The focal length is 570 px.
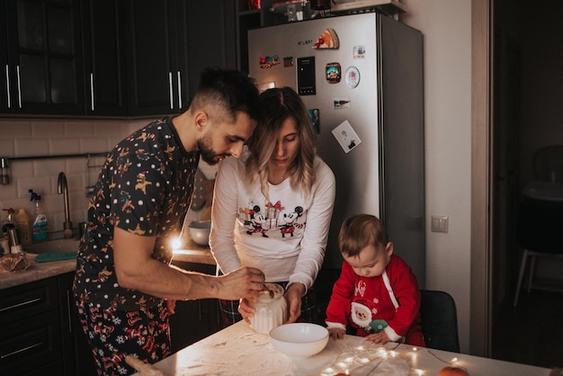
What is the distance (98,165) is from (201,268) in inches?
43.4

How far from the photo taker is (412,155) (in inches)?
111

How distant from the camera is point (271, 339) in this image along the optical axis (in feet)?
5.05

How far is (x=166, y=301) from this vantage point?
1.86 metres

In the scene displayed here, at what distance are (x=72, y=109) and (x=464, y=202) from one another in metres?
2.11

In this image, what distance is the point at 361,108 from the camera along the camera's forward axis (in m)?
2.49

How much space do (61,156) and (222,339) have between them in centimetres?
207

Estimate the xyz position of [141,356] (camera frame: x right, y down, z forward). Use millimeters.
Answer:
(-430, 519, 1753)

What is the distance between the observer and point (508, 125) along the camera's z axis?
4.74 metres

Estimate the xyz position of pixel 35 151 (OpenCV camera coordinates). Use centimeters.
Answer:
(-137, -20, 318)

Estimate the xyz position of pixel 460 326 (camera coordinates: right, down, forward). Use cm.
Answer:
(93, 72, 296)

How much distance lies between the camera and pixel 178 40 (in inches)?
126

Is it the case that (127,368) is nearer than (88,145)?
Yes

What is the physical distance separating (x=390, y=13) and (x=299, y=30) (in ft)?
1.88

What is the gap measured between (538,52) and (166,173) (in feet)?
15.7

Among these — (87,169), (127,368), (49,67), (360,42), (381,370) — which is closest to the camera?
(381,370)

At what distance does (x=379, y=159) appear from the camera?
2.49 metres

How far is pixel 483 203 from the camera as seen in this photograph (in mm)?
2848

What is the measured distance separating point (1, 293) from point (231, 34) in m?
1.66

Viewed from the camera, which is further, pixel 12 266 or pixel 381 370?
pixel 12 266

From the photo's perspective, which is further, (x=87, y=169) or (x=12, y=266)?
(x=87, y=169)

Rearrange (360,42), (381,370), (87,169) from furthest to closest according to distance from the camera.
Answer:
(87,169) > (360,42) > (381,370)

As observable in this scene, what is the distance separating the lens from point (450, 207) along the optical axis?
296cm
